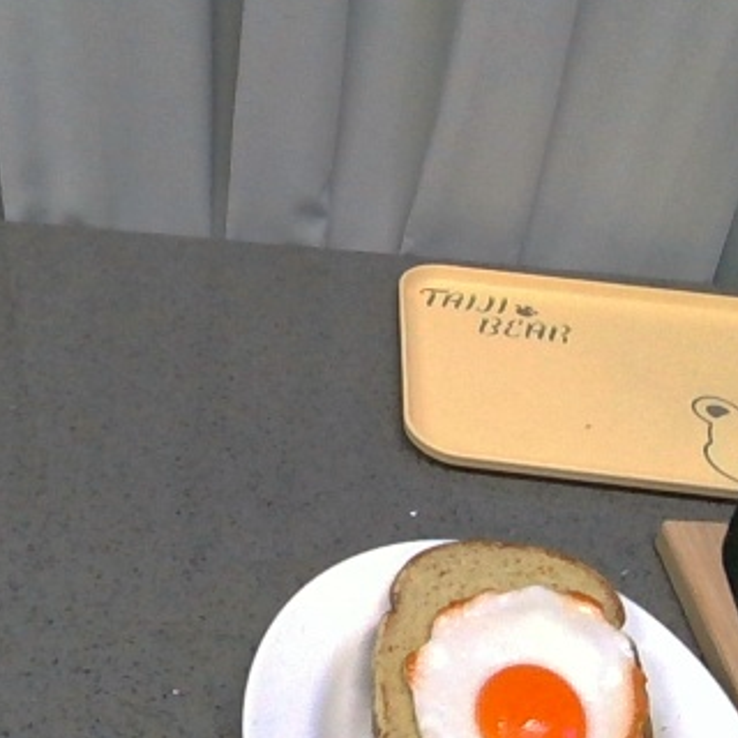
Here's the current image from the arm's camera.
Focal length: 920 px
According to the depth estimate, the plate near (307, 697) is 370 mm from the camera.
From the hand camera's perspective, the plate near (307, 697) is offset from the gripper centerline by 240 mm down.
